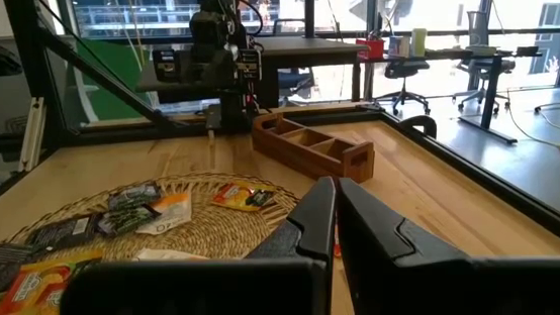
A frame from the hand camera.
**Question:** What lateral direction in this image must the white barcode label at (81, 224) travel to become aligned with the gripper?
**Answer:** Right.

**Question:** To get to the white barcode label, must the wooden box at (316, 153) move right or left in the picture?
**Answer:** Left.

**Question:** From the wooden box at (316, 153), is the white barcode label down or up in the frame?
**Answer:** Down.

